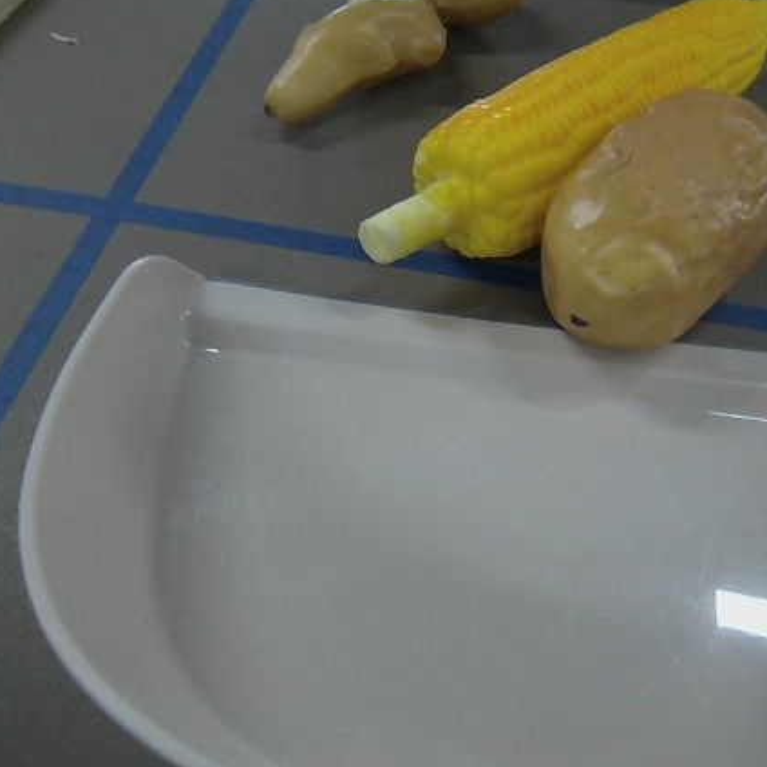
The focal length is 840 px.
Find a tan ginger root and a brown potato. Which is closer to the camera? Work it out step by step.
Tan ginger root: pixel (382, 37), depth ≈ 31.6 cm
Brown potato: pixel (662, 214), depth ≈ 22.5 cm
Comparison: 22.5 < 31.6
Closer to the camera: brown potato
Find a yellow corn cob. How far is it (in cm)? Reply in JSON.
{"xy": [491, 167], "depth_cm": 24.6}
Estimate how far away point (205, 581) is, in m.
0.215
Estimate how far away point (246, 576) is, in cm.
21.6
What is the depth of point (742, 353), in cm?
26.0
